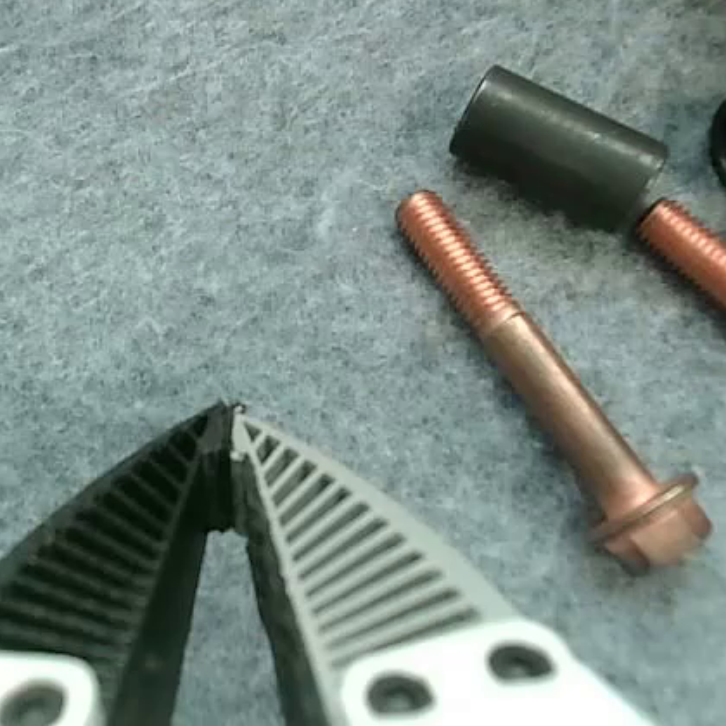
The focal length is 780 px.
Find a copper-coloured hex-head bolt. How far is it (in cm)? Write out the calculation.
Location: (654, 522)
Opposite edges: (435, 279), (685, 552)
Apparent size = sqrt((685 - 435)**2 + (552 - 279)**2) = 370 px
True size ~ 6.1 cm
Depth = focal length * true size / apparent size = 780 * 6.1 / 370 = 12.9 cm
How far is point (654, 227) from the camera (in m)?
0.14
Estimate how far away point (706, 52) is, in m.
0.15
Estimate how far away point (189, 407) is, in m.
0.15
